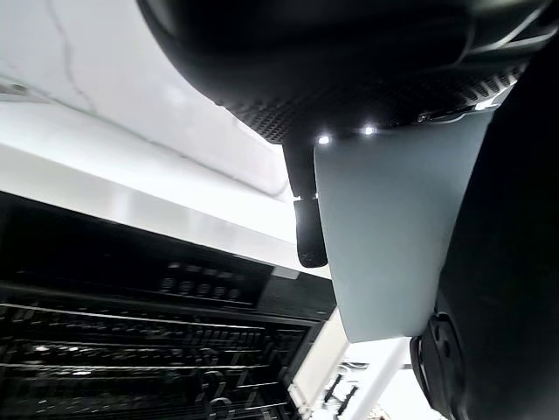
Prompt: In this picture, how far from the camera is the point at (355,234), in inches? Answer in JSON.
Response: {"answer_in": 3.5}

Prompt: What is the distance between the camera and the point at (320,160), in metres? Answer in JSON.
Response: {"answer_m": 0.084}

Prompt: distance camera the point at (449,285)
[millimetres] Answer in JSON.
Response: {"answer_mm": 83}

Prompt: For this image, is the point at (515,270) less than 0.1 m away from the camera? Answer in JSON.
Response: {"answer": true}

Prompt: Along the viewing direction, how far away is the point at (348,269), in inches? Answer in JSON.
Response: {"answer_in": 3.7}

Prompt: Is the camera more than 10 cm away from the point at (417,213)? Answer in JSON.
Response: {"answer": false}

